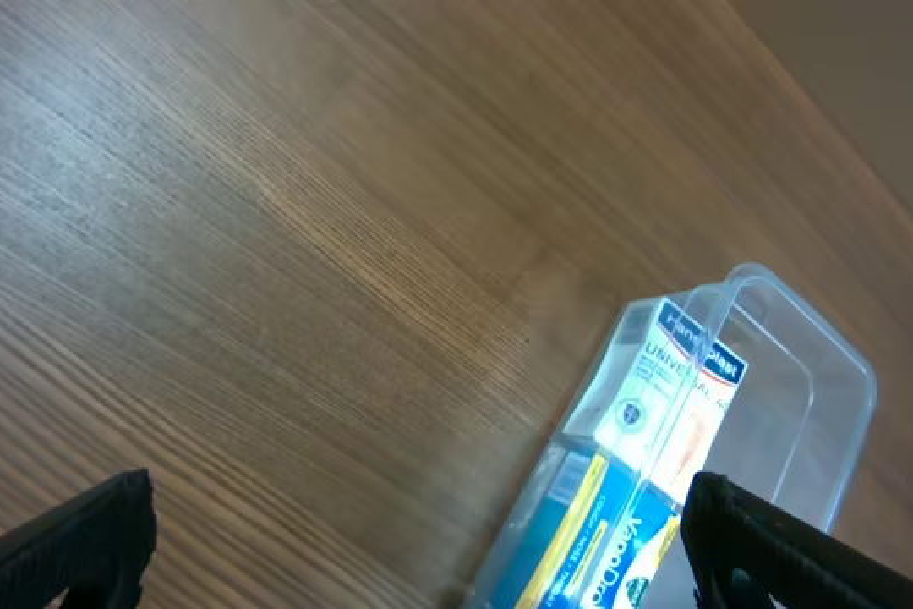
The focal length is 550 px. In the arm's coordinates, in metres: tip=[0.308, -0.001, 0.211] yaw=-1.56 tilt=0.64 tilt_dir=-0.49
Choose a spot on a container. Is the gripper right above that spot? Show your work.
Container: at (727, 366)
Going straight down, the gripper lands at: (284, 403)
Gap right in the image: about 0.278 m
Gap up in the image: about 0.022 m
Image right, in the arm's axes = (cos(yaw), sin(yaw)) = (cos(-1.56), sin(-1.56)) = (0.011, -1.000)
Image up, in the arm's axes = (-sin(yaw), cos(yaw)) = (1.000, 0.011)
Move = gap right * image right + gap up * image up = 0.278 * (0.011, -1.000) + 0.022 * (1.000, 0.011) = (0.025, -0.278) m
New position = tip + move = (0.308, -0.001) + (0.025, -0.278) = (0.333, -0.279) m
Distance to move = sqrt(0.025^2 + (-0.278)^2) = 0.279 m
Lined up (within 0.02 m)? 0.279 >= 0.02, so no
